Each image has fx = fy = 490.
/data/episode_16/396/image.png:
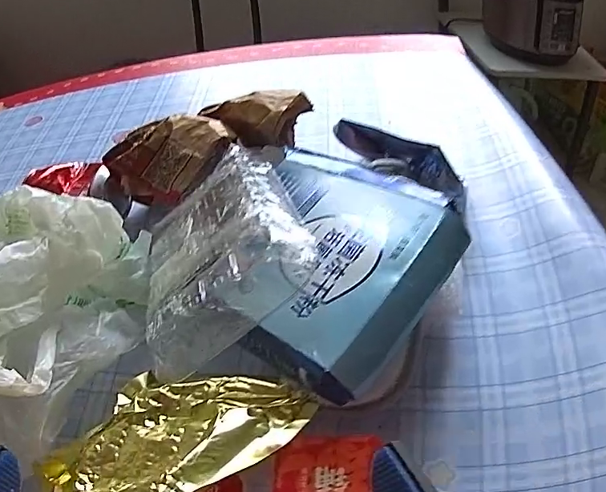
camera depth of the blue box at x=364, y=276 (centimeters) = 25.6
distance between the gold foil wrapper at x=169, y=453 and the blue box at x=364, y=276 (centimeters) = 13.3
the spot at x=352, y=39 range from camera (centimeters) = 60.2
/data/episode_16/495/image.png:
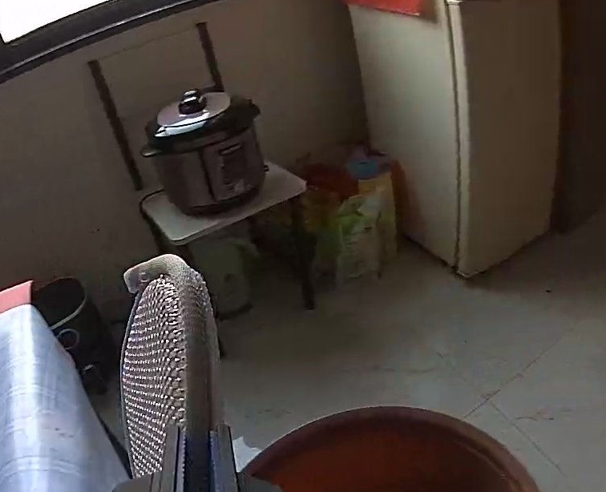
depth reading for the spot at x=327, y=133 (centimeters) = 176.4
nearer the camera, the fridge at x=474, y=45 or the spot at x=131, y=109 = fridge at x=474, y=45
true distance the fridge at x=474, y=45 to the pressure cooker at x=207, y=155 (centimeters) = 73.2
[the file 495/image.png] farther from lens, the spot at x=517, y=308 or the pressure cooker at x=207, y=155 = spot at x=517, y=308
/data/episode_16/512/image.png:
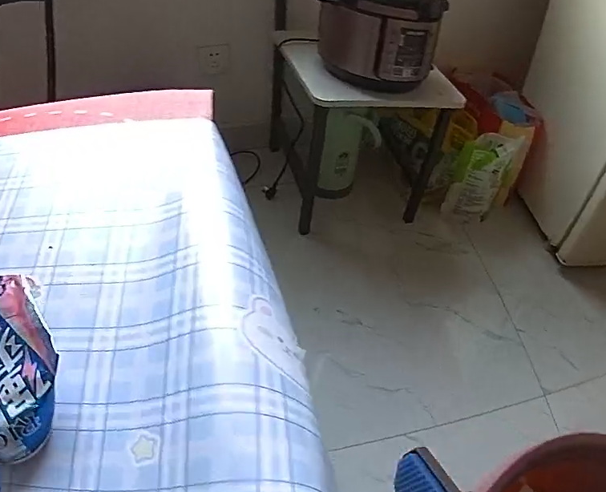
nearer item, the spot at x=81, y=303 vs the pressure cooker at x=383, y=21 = spot at x=81, y=303
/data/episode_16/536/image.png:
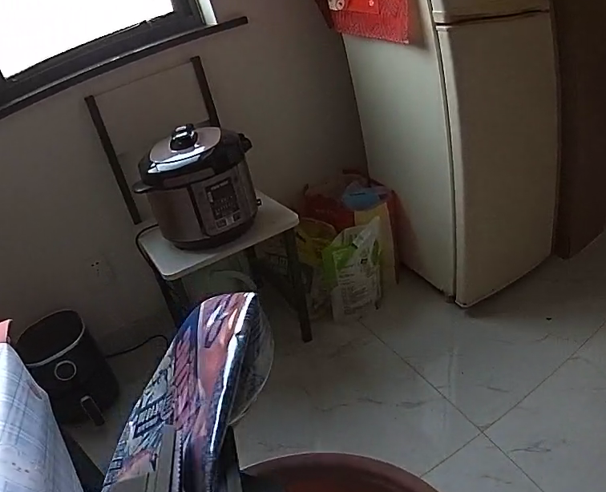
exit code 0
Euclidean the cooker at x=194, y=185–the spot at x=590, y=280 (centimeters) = 136.1
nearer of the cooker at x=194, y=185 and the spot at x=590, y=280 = cooker at x=194, y=185
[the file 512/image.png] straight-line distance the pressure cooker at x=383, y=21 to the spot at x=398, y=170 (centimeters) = 65.2
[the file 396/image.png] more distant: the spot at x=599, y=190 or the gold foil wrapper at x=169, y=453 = spot at x=599, y=190
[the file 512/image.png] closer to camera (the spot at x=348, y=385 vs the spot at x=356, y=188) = spot at x=348, y=385
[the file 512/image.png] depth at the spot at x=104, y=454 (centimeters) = 22.5
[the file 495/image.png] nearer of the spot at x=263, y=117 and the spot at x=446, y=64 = spot at x=446, y=64
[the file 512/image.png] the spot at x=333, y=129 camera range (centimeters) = 128.1
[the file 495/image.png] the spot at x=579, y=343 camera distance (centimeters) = 127.7
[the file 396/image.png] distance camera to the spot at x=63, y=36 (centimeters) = 128.0
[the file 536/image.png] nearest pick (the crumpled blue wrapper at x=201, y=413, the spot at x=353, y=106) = crumpled blue wrapper at x=201, y=413
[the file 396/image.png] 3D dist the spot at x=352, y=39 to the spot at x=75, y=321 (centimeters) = 49.5
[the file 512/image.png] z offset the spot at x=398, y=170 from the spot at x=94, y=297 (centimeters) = 124.4
